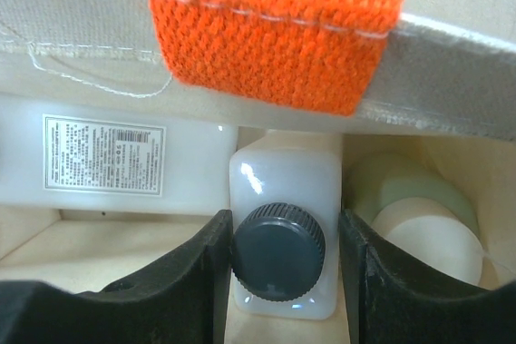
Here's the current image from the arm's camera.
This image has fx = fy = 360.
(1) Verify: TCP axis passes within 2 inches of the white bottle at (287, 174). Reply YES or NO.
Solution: YES
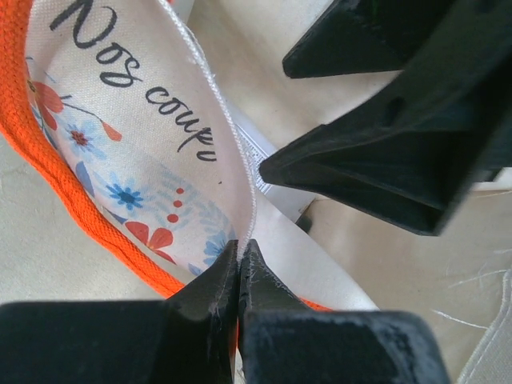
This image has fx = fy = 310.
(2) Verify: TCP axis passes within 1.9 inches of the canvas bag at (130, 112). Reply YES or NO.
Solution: NO
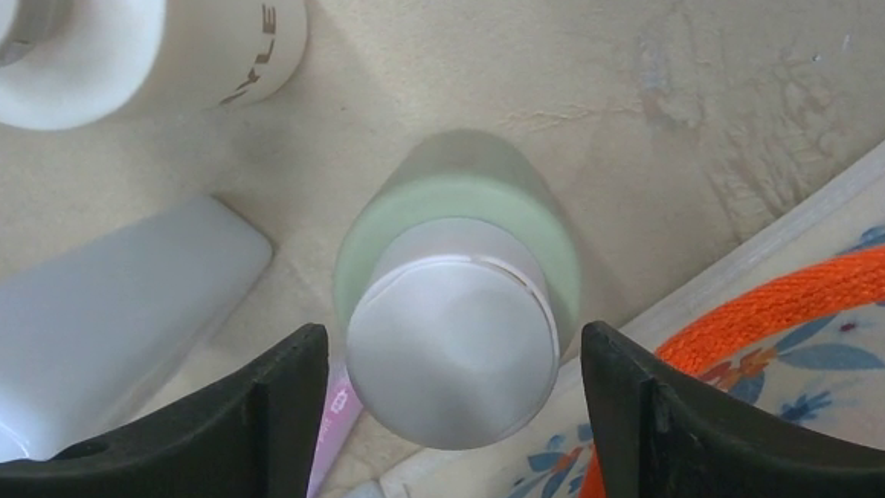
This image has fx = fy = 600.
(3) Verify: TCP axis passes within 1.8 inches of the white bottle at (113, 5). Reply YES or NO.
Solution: NO
